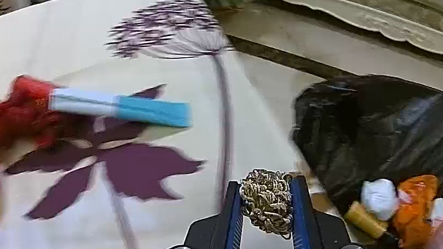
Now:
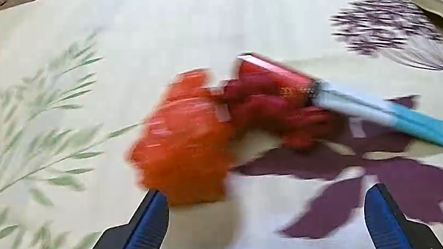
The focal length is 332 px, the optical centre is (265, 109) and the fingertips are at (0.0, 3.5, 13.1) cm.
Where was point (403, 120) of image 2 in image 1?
[126, 108]
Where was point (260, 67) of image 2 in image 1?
[23, 85]
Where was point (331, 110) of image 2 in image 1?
[63, 112]
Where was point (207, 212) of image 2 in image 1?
out of view
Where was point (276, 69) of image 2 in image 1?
[35, 85]
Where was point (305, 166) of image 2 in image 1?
[51, 161]
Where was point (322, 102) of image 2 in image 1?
[52, 106]
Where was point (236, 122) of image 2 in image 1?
out of view
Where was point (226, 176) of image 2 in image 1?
out of view
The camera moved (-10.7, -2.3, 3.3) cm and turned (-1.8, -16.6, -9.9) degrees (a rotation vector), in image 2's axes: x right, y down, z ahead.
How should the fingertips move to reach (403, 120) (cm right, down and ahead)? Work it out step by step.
Same point in image 1: (126, 108)
Lens distortion: too large to triangulate
Depth ≈ 18.4 cm
Right of the camera ≈ 8.1 cm
Down from the camera ≈ 0.6 cm
Offset = (right, down, depth) - fingertips = (8.1, 0.6, 18.4) - (0.0, 3.5, 13.1) = (8.1, -2.9, 5.3) cm
Between the fingers? no
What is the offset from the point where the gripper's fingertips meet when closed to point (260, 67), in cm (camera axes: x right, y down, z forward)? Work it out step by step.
Same point in image 1: (23, 85)
Lens distortion: too large to triangulate
Depth ≈ 20.7 cm
Right of the camera = (x - centre x) * depth / focal length = (260 - 265) * 20.7 / 332 = -0.3 cm
Down from the camera = (y - centre y) * depth / focal length = (67 - 109) * 20.7 / 332 = -2.6 cm
Offset = (right, down, depth) - fingertips = (-0.3, -2.6, 20.7) - (0.0, 3.5, 13.1) = (-0.3, -6.1, 7.6) cm
Between the fingers? no
